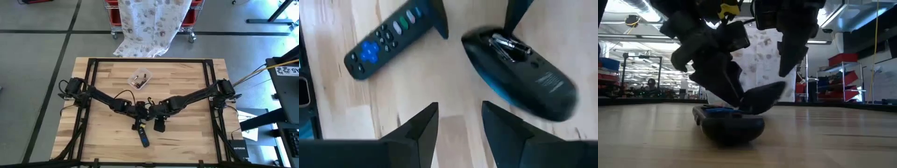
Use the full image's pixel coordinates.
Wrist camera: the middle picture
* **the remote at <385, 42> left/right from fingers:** 8 cm to the left
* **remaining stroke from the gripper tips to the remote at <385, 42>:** 9 cm
